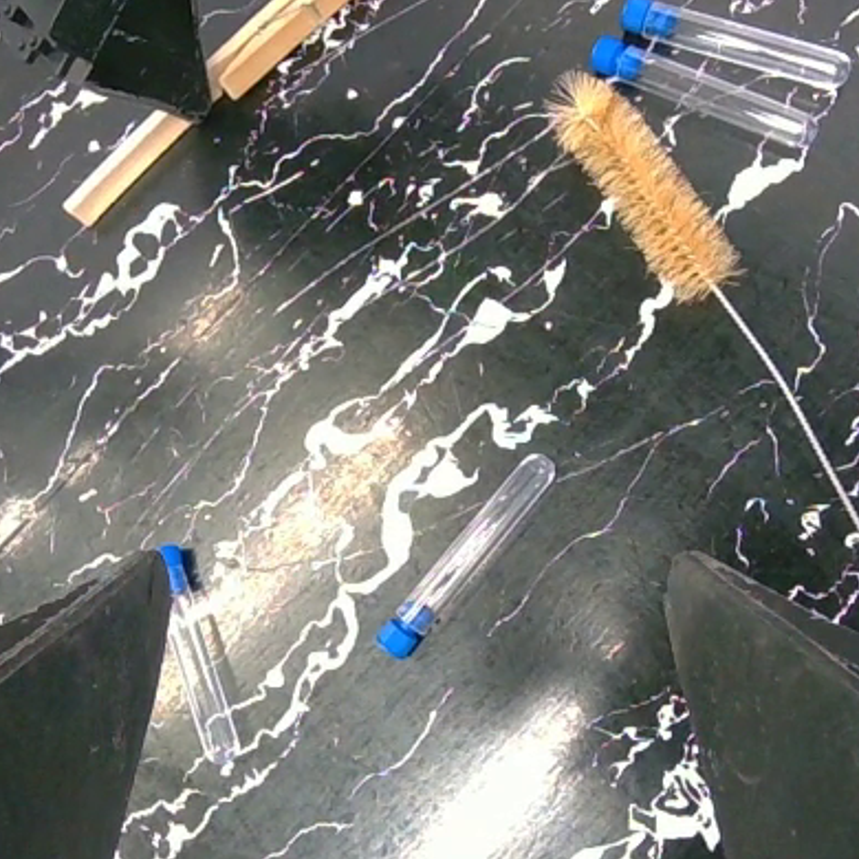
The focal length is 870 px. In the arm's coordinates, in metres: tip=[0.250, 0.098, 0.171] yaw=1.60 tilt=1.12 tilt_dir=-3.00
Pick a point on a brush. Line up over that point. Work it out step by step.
Brush: pixel (683, 245)
Where the gripper would land: (532, 619)
Gap right in the picture ≈ 0.060 m
Gap up in the picture ≈ 0.124 m
Picture right, in the arm's axes = (cos(yaw), sin(yaw)) = (cos(1.60), sin(1.60)) = (-0.029, 1.000)
Picture up, in the arm's axes = (-sin(yaw), cos(yaw)) = (-1.000, -0.029)
Move = gap right · picture right + gap up · picture up = 0.060 · (-0.029, 1.000) + 0.124 · (-1.000, -0.029) = (-0.126, 0.056) m
Target = tip + move = (0.250, 0.098) + (-0.126, 0.056) = (0.124, 0.154) m
Distance to move = √((-0.126)² + 0.056²) = 0.138 m
Lined up to begin with (within 0.02 m)? 0.138 ≥ 0.02, so no
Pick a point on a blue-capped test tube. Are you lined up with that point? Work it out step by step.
Blue-capped test tube: pixel (507, 509)
Where the gripper would land: (532, 619)
Gap right in the picture ≈ -0.007 m
Gap up in the picture ≈ 0.038 m
Picture right, in the arm's axes = (cos(yaw), sin(yaw)) = (cos(1.60), sin(1.60)) = (-0.029, 1.000)
Picture up, in the arm's axes = (-sin(yaw), cos(yaw)) = (-1.000, -0.029)
Move = gap right · picture right + gap up · picture up = -0.007 · (-0.029, 1.000) + 0.038 · (-1.000, -0.029) = (-0.038, -0.008) m
Target = tip + move = (0.250, 0.098) + (-0.038, -0.008) = (0.212, 0.090) m
Distance to move = √((-0.038)² + (-0.008)²) = 0.039 m
Lined up (within 0.02 m)? 0.039 ≥ 0.02, so no
